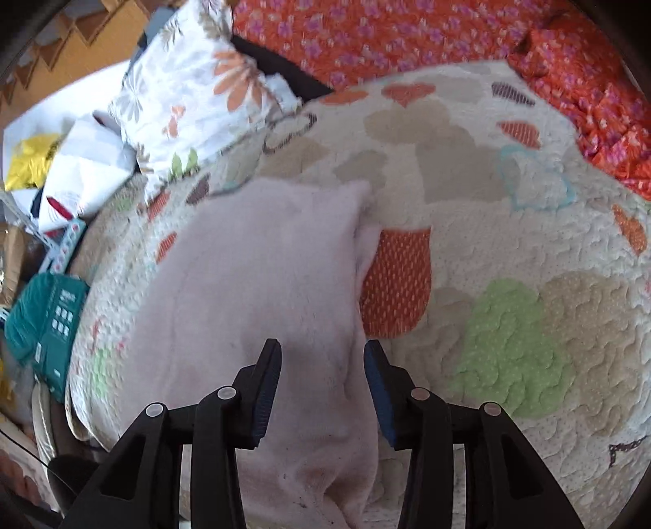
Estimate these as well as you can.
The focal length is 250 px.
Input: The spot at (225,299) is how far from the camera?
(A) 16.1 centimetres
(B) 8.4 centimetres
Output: A
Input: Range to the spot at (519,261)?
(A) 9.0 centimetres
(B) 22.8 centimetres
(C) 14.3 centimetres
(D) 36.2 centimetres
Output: C
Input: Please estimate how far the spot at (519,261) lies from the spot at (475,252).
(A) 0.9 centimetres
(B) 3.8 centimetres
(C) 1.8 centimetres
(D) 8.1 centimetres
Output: B
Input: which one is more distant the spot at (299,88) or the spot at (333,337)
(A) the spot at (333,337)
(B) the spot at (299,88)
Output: B
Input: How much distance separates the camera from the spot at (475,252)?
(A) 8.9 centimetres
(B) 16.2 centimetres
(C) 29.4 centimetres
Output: B
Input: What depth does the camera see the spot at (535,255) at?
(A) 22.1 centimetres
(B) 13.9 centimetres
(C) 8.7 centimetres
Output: B
